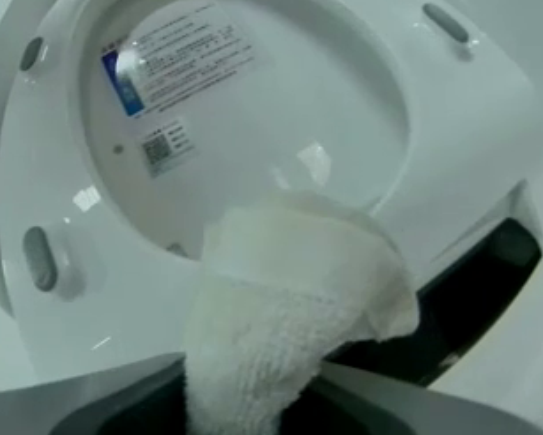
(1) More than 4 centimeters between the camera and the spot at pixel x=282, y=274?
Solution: Yes.
